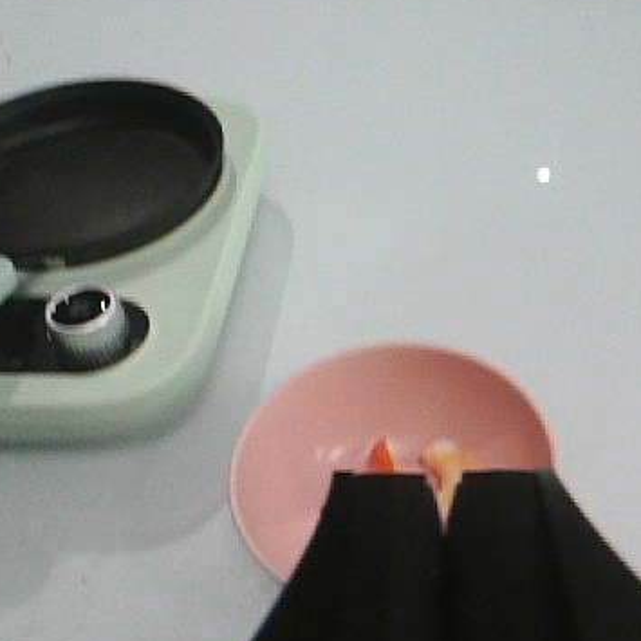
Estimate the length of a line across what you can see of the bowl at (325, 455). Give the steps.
Actual size ≈ 13.1 cm
Opposite edges: (231, 500), (510, 381)
Size in the image = sqrt((510 - 231)^2 + (500 - 381)^2) = 303 px
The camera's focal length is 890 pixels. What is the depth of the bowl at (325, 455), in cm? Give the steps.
Distance from the camera = focal length * actual size / size in the image = 890 * 13.1 / 303 = 38.5 cm
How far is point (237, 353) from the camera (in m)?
0.49
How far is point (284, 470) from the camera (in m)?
0.39
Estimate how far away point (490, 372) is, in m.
0.40
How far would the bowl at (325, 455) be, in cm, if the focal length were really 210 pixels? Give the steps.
Distance from the camera = focal length * actual size / size in the image = 210 * 13.1 / 303 = 9.1 cm
